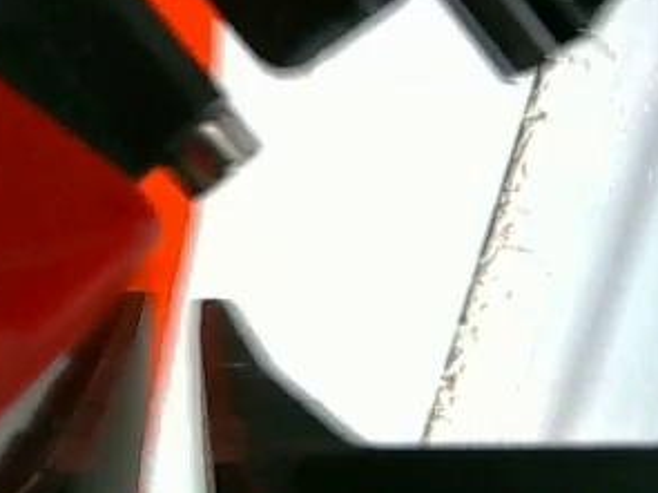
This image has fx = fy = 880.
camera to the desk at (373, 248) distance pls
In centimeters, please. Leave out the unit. 30.7
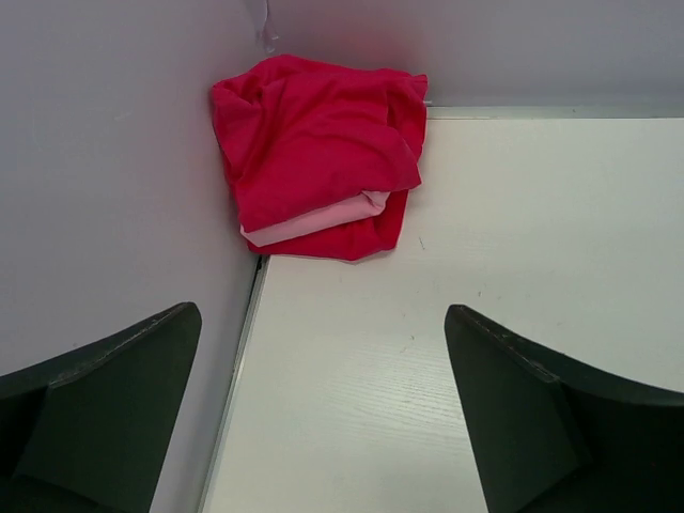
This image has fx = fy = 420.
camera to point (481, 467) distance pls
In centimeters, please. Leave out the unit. 11.6
